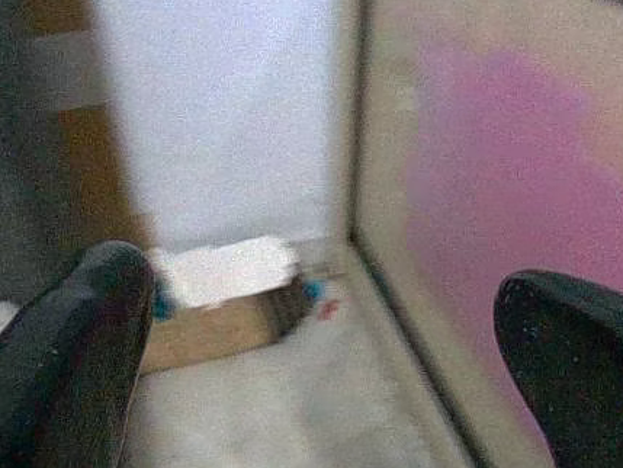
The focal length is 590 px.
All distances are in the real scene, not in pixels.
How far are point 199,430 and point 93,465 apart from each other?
0.823m

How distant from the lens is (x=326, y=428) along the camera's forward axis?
0.860 m

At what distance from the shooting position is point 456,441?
0.731m

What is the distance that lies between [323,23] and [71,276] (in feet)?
2.974

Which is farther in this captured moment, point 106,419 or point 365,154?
point 365,154

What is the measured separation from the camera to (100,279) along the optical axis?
7.9 cm

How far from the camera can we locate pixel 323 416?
0.873 metres

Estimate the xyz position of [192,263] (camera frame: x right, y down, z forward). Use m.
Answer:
(-0.204, 0.051, 1.005)

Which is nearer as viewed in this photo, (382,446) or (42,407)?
(42,407)

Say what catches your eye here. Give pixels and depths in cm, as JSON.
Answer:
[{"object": "small cardboard box", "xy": [215, 332], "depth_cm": 94.5}]

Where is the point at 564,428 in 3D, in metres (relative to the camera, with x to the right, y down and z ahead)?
(0.036, 0.028, 0.084)

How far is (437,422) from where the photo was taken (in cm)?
76.3

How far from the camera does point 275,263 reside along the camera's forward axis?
1.037 metres

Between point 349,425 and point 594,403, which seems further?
point 349,425

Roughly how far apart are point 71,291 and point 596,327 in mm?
67

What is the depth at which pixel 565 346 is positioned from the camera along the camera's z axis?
82 millimetres

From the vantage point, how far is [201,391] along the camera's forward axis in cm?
88.7
